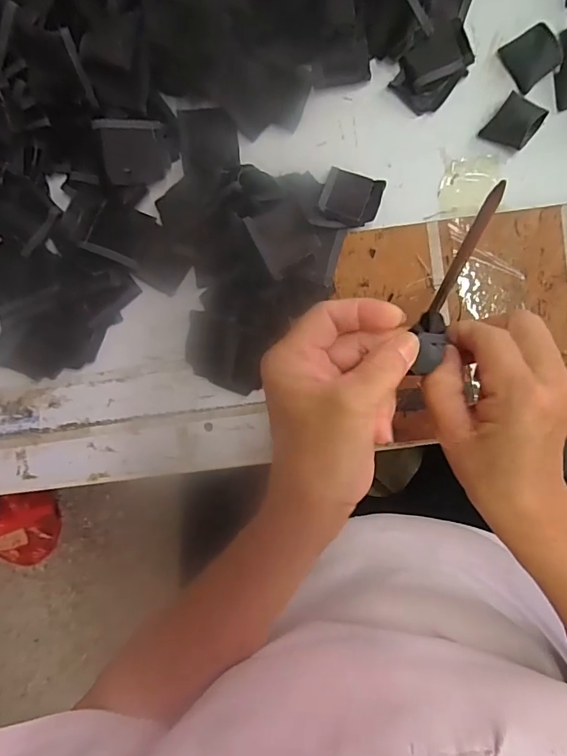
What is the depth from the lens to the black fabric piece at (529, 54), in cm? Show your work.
Opposite edges: (507, 72), (558, 39)
Physical span across the line of sight ≈ 5.0 cm
Span in the image = √((558 − 507)² + (72 − 39)²) = 61 px
Focal length ≈ 470 px
Distance = focal length × physical span ÷ span in the image = 470 × 5.0 ÷ 61 = 38.5 cm
